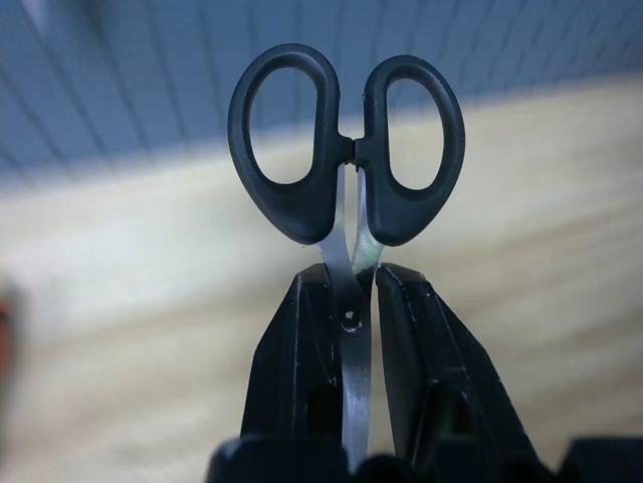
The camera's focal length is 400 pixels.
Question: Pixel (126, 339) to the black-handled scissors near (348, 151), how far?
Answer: about 0.162 m

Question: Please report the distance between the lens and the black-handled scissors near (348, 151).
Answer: about 0.092 m

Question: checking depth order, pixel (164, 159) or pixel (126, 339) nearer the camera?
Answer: pixel (126, 339)

